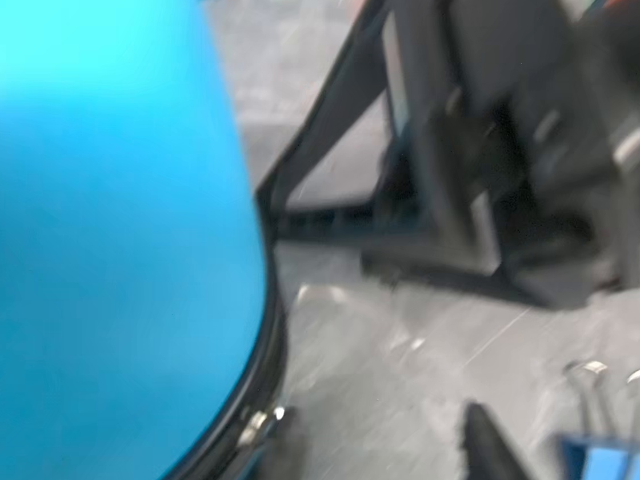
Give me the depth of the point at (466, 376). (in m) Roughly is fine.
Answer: About 0.21 m
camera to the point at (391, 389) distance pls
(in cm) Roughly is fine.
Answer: About 21 cm
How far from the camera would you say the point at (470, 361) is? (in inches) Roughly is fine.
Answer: About 8 in
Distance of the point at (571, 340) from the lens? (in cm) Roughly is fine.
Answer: About 21 cm
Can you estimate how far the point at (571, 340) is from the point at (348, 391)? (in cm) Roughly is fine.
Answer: About 14 cm
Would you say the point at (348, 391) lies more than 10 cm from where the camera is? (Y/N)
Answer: Y
